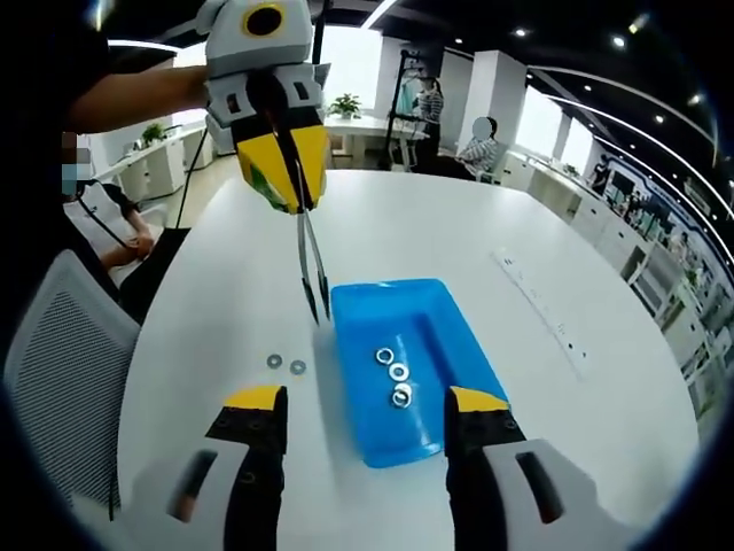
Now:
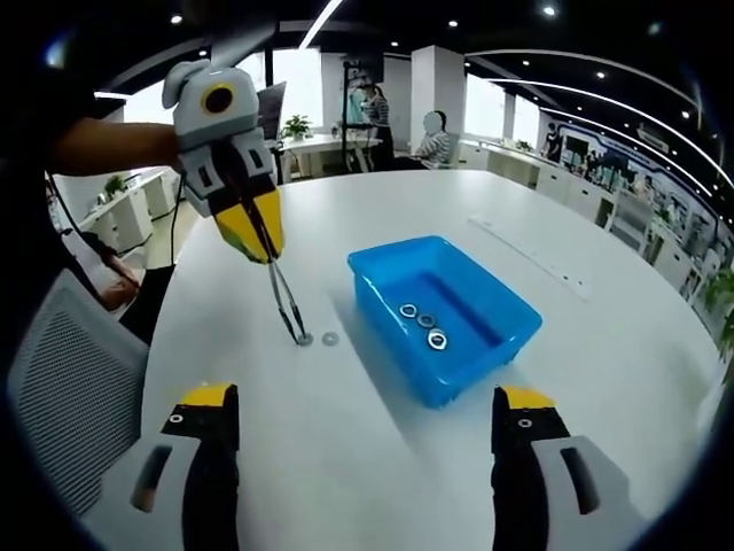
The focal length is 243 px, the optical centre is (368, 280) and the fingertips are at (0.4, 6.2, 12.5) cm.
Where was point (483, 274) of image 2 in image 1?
[469, 337]
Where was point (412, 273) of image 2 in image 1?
[402, 314]
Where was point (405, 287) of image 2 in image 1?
[389, 329]
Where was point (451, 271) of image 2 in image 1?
[442, 321]
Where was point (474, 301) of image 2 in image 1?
[454, 362]
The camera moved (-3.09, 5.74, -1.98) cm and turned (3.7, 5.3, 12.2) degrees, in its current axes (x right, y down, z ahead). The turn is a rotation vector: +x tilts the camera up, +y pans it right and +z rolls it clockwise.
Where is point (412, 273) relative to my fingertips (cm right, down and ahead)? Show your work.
In image 1: (402, 314)
Lens distortion: small
Corrected for the turn = (402, 314) rotated by (-3.7, -5.3, -12.2) degrees = (388, 324)
Disparity in y = 324 - 273 = 51 px
Pixels from centre = 324 - 280 = 44 px
Depth = (focal length * move down - pixels from centre * move ahead) / disparity = (243 * 5.74 - 44 * (-1.98)) / 51 = (1394.82 - (-87.12)) / 51 = 1481.94 / 51 = 29.1 cm
Right of the camera = (x - centre x) * depth / focal length = (412 - 368) * 29.1 / 243 = 5.3 cm
Down from the camera = (y - centre y) * depth / focal length = (273 - 280) * 29.1 / 243 = -0.8 cm
Offset = (right, down, depth) - fingertips = (5.3, -0.8, 29.1) - (0.4, 6.2, 12.5) = (4.9, -7.0, 16.6) cm
Between the fingers? no
